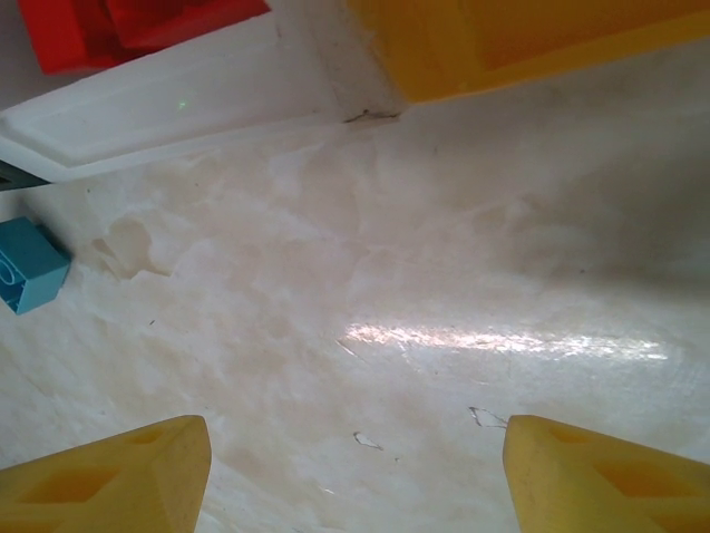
Question: Let me know whether point column 591, row 125 is farther from the camera than 70 millimeters.
Answer: yep

Question: Let me know whether point column 369, row 182 is farther from the camera than 200 millimeters.
Answer: nope

Question: Let me know whether point column 164, row 472 is farther from the camera than 100 millimeters.
Answer: nope

Question: Let me know whether point column 135, row 240 is farther from the camera than 300 millimeters.
Answer: nope

Question: Let me know whether point column 678, row 31 is farther from the camera than 60 millimeters.
Answer: yep

